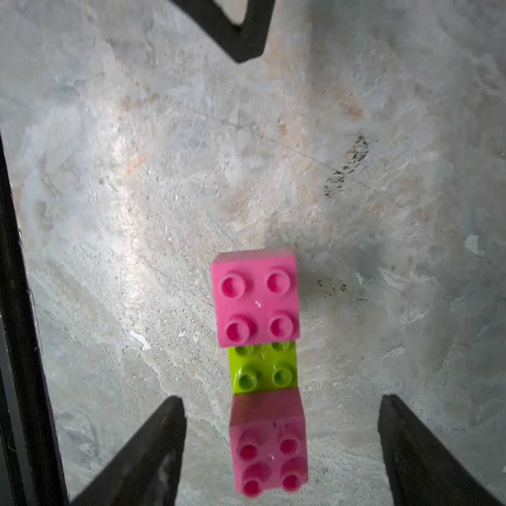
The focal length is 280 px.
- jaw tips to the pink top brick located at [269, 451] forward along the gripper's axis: 0.3 inches
